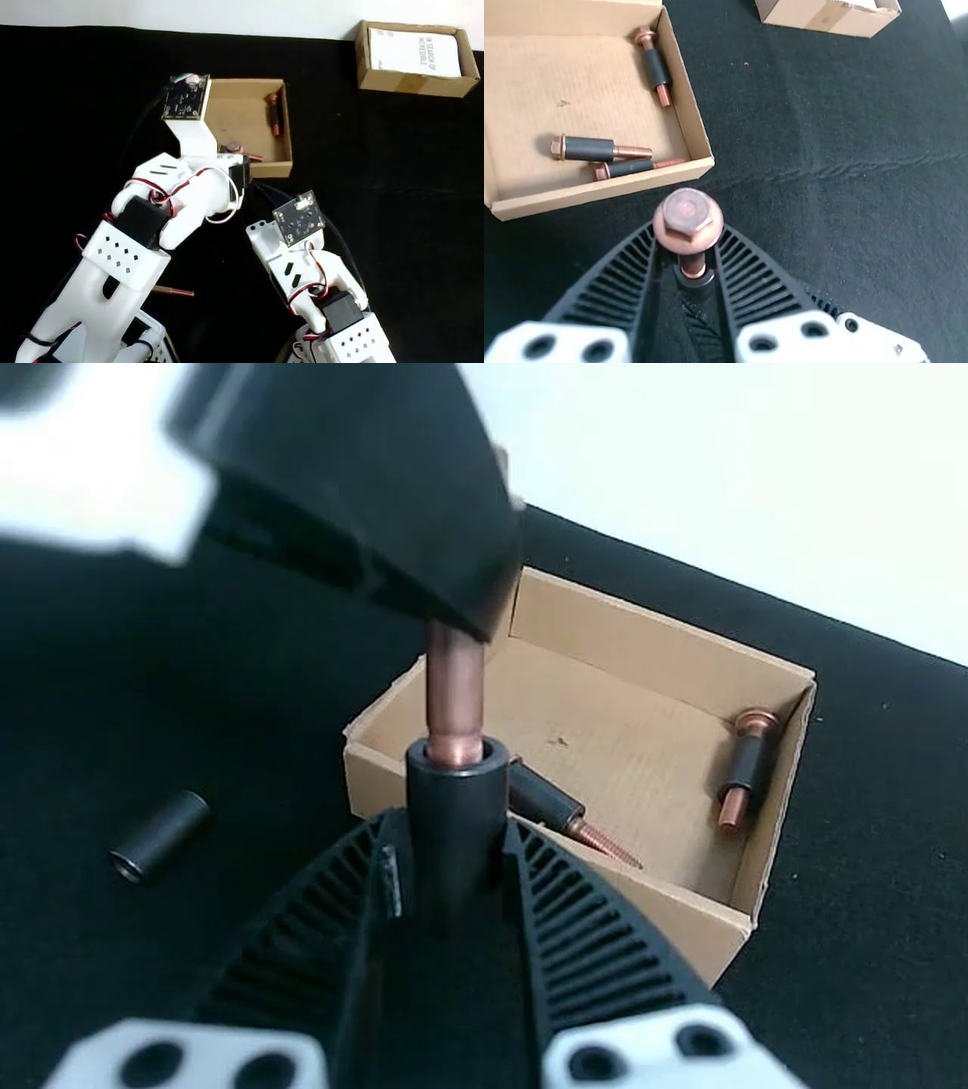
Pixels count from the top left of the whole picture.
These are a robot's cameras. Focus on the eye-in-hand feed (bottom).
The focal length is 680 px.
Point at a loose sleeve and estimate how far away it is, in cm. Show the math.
Location: (160, 837)
Opposite edges: (149, 821), (174, 850)
Apparent span = √((174 - 149)² + (850 - 821)²) = 38 px
Real span ≈ 1.5 cm
Distance from the camera = focal length · real span / apparent span = 680 · 1.5 / 38 = 26.8 cm
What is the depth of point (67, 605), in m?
0.36
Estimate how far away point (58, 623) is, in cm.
34.8
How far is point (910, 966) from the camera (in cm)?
25.5
